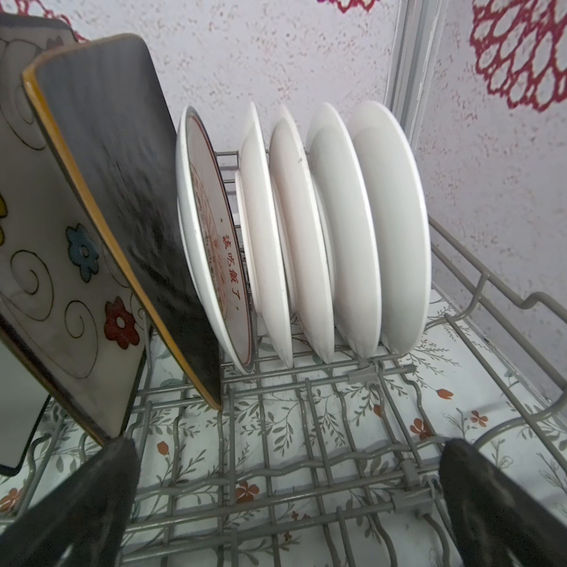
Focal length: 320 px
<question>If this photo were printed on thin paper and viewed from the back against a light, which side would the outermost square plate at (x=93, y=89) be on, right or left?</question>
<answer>Right</answer>
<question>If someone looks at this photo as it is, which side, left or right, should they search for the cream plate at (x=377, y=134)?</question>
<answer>Right</answer>
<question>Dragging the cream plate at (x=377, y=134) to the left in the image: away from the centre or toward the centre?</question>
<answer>Toward the centre</answer>
